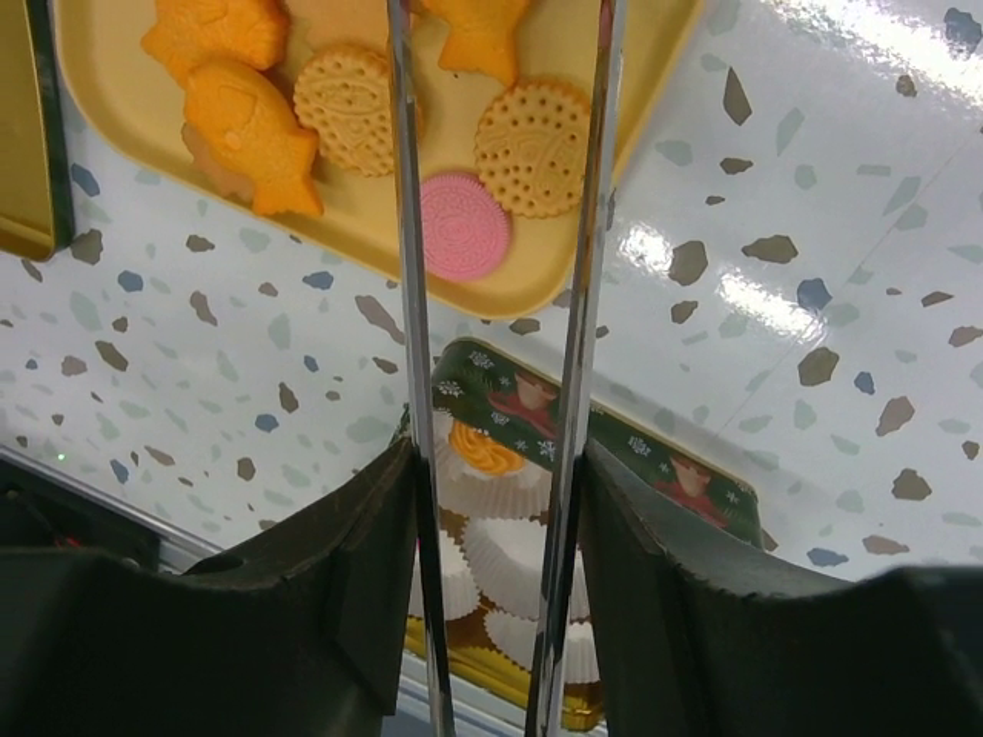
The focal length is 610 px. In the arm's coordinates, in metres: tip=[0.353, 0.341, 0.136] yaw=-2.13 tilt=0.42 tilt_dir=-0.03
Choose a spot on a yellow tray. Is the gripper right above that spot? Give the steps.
Yellow tray: pixel (125, 92)
Going straight down, the gripper lands at: (560, 291)
Gap right in the picture ≈ -0.188 m
Gap up in the picture ≈ 0.070 m
Picture right, in the arm's axes = (cos(yaw), sin(yaw)) = (cos(-2.13), sin(-2.13)) = (-0.531, -0.848)
Picture up, in the arm's axes = (-sin(yaw), cos(yaw)) = (0.848, -0.531)
Move = gap right × picture right + gap up × picture up = -0.188 × (-0.531, -0.848) + 0.070 × (0.848, -0.531) = (0.159, 0.122) m
Target = tip + move = (0.353, 0.341) + (0.159, 0.122) = (0.512, 0.463) m
Length of the move = √(0.159² + 0.122²) = 0.200 m
Lined up (within 0.02 m)? 0.200 ≥ 0.02, so no
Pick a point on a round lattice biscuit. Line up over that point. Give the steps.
Round lattice biscuit: pixel (530, 138)
Going straight down, the gripper lands at: (560, 291)
Gap right in the picture ≈ -0.014 m
Gap up in the picture ≈ 0.058 m
Picture right, in the arm's axes = (cos(yaw), sin(yaw)) = (cos(-2.13), sin(-2.13)) = (-0.531, -0.848)
Picture up, in the arm's axes = (-sin(yaw), cos(yaw)) = (0.848, -0.531)
Move = gap right × picture right + gap up × picture up = -0.014 × (-0.531, -0.848) + 0.058 × (0.848, -0.531) = (0.057, -0.019) m
Target = tip + move = (0.353, 0.341) + (0.057, -0.019) = (0.410, 0.322) m
Length of the move = √(0.057² + (-0.019)²) = 0.060 m
Lined up to begin with (within 0.02 m)? 0.060 ≥ 0.02, so no
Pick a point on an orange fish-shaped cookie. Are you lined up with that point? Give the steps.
Orange fish-shaped cookie: pixel (240, 114)
Going straight down, the gripper lands at: (560, 291)
Gap right in the picture ≈ -0.115 m
Gap up in the picture ≈ 0.066 m
Picture right, in the arm's axes = (cos(yaw), sin(yaw)) = (cos(-2.13), sin(-2.13)) = (-0.531, -0.848)
Picture up, in the arm's axes = (-sin(yaw), cos(yaw)) = (0.848, -0.531)
Move = gap right × picture right + gap up × picture up = -0.115 × (-0.531, -0.848) + 0.066 × (0.848, -0.531) = (0.117, 0.062) m
Target = tip + move = (0.353, 0.341) + (0.117, 0.062) = (0.470, 0.403) m
Length of the move = √(0.117² + 0.062²) = 0.132 m
Lined up (within 0.02 m)? 0.132 ≥ 0.02, so no
